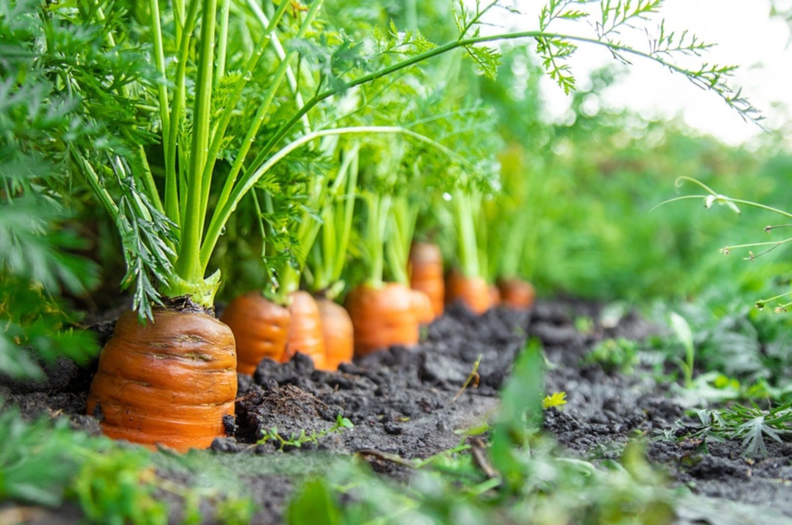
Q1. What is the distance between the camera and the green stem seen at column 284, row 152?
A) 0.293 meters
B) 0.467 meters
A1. A)

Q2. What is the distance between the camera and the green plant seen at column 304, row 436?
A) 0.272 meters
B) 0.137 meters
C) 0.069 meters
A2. A)

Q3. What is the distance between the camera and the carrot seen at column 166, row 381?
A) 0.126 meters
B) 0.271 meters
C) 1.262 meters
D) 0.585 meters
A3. B)

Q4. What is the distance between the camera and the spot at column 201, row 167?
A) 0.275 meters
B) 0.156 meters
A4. A)

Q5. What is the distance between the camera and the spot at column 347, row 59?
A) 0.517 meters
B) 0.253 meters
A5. B)

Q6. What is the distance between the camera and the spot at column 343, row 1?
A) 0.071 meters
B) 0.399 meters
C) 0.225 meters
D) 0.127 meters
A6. B)

